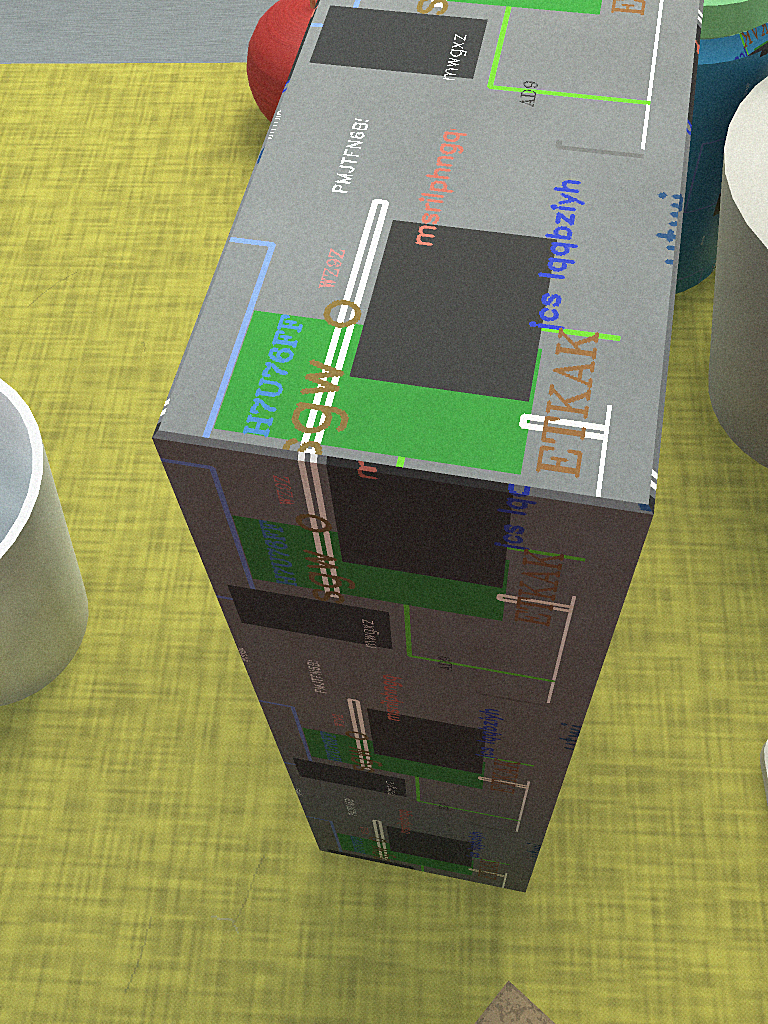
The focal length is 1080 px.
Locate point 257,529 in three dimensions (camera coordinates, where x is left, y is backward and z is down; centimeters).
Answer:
(1.8, -15.4, 0.2)

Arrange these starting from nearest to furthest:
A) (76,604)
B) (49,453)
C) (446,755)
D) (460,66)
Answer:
(460,66) → (446,755) → (76,604) → (49,453)

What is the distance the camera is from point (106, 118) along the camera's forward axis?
19.96 inches

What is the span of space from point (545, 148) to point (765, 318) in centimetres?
19.1

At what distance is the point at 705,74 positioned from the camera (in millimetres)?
339

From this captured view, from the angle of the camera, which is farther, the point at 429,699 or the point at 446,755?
the point at 446,755

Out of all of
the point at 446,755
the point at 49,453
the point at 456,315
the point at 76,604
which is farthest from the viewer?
the point at 49,453

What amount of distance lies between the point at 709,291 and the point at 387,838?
26.1cm

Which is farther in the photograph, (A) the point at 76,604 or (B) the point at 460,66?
(A) the point at 76,604

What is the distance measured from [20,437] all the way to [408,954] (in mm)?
191

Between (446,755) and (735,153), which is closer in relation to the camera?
(446,755)

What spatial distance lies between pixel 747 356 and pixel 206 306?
25.0cm

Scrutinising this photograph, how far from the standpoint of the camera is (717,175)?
1.245 ft

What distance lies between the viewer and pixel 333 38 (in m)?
0.176

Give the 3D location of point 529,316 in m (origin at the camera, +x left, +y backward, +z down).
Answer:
(-0.019, -0.145, -0.026)

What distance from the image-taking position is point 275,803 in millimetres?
341

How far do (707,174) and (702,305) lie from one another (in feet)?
0.225

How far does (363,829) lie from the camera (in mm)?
297

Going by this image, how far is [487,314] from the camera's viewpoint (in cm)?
14.5

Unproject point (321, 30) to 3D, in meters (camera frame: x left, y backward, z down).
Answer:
(0.010, -0.177, -0.079)

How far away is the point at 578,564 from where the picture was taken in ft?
0.472

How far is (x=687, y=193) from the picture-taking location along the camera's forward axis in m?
0.383

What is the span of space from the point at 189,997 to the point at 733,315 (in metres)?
0.267
